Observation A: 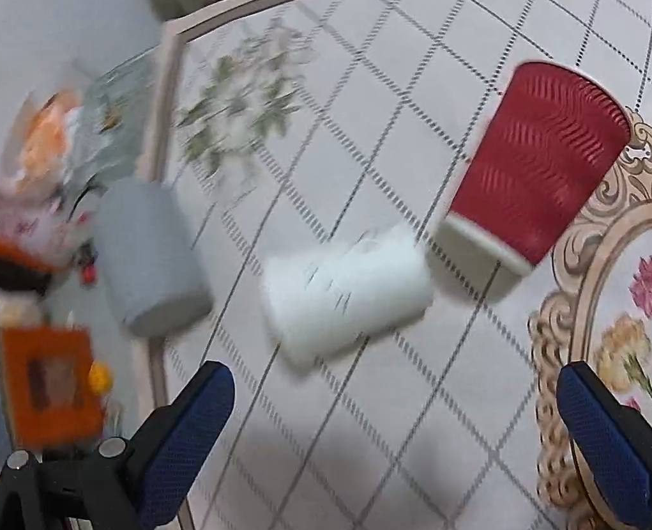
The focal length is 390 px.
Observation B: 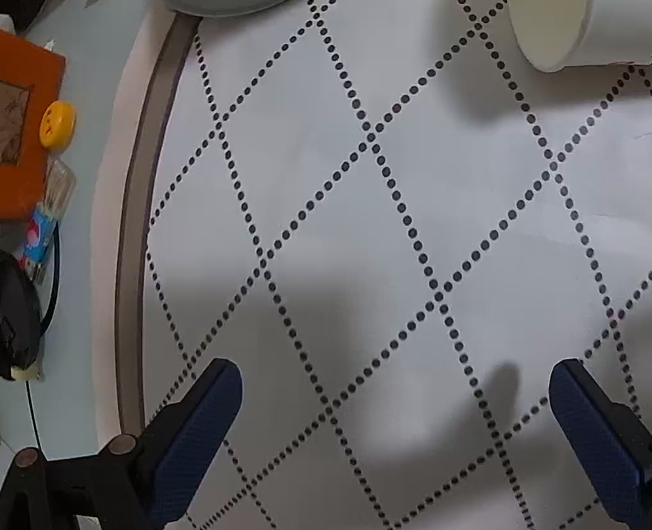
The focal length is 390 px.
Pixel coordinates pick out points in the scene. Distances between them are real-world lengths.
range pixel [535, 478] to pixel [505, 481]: 1.2cm
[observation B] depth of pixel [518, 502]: 12.7cm
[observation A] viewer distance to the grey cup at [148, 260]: 26.5cm
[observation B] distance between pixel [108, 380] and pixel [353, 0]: 22.7cm
